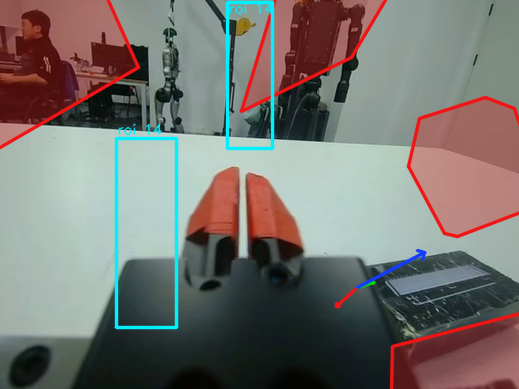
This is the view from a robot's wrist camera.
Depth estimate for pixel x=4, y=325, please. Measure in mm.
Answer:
Approximately 133 mm.
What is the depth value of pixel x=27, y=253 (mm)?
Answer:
Approximately 193 mm.
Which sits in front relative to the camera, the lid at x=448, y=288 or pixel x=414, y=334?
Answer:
Pixel x=414, y=334.
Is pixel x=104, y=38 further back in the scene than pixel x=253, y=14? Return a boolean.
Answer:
True
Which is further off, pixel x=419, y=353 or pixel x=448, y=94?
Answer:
Pixel x=448, y=94.
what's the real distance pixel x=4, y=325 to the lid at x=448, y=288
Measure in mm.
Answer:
Approximately 266 mm.
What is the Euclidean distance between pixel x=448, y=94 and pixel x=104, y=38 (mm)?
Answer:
Approximately 4019 mm.
